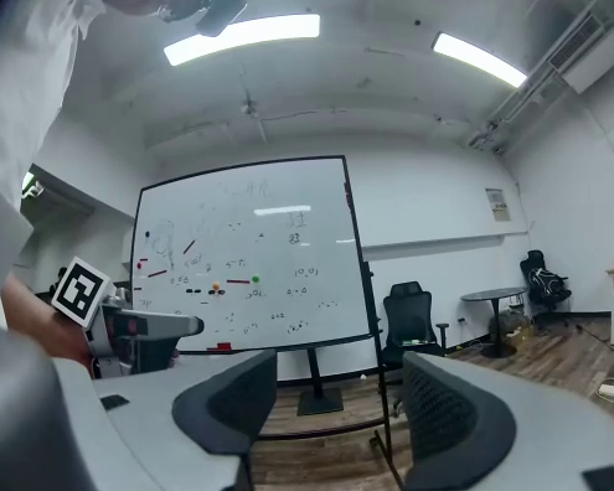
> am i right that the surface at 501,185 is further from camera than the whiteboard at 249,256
yep
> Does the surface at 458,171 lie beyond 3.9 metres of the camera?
nope
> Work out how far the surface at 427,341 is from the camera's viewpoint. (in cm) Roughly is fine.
Somewhere near 146 centimetres.
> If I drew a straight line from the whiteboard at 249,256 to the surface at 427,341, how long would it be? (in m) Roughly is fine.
Close to 1.79 metres.
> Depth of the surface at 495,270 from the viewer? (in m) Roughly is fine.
Depth: 1.86 metres.
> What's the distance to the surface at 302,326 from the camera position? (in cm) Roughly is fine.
I'd estimate 76 centimetres.
